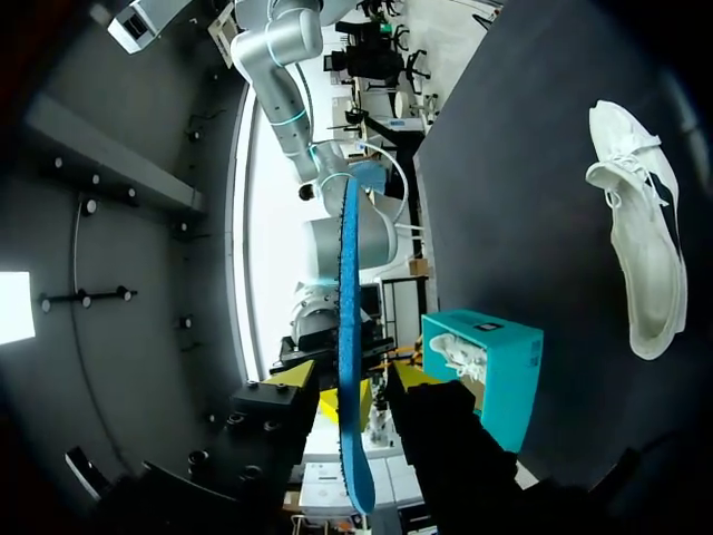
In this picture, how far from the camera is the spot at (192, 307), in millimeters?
About 2728mm from the camera.
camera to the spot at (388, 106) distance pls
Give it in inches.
I'd estimate 129.5in.
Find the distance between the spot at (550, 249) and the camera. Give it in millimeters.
The spot at (550, 249) sits about 302mm away.
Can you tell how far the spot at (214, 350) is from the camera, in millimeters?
2764mm, roughly.
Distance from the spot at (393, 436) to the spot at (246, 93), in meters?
They're about 5.689m apart.
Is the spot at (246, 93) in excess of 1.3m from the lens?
Yes.
